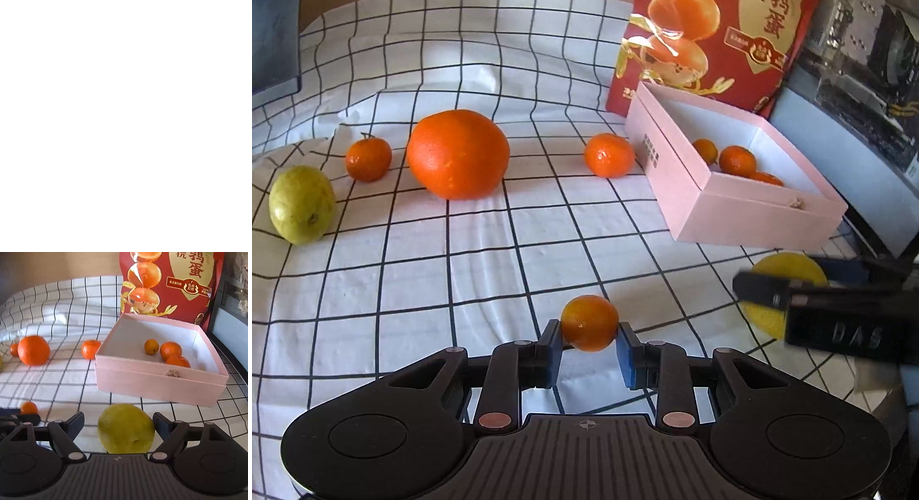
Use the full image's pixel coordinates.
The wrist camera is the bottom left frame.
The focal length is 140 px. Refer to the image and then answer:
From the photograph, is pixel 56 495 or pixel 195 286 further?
pixel 195 286

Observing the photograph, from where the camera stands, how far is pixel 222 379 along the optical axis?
16.9 centimetres

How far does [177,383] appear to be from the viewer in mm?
189

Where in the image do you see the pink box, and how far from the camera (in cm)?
(160, 383), 19.5 cm

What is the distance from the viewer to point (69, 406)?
0.672 ft

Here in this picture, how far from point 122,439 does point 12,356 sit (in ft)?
1.299

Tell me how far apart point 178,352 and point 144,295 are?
0.544 feet

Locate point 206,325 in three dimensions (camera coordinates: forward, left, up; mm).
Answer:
(330, -228, 140)

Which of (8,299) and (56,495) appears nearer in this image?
(56,495)

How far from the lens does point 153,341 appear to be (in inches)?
11.69

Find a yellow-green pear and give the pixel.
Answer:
(126, 428)

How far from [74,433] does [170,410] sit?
0.153 meters

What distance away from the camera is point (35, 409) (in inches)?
6.72

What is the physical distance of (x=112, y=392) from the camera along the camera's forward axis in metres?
0.227

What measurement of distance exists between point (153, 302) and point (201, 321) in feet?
0.459

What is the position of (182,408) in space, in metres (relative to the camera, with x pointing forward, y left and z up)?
(0.208, -0.093, -0.050)

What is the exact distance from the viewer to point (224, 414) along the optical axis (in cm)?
19.5

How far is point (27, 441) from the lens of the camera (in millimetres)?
56

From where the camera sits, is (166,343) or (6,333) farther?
(6,333)
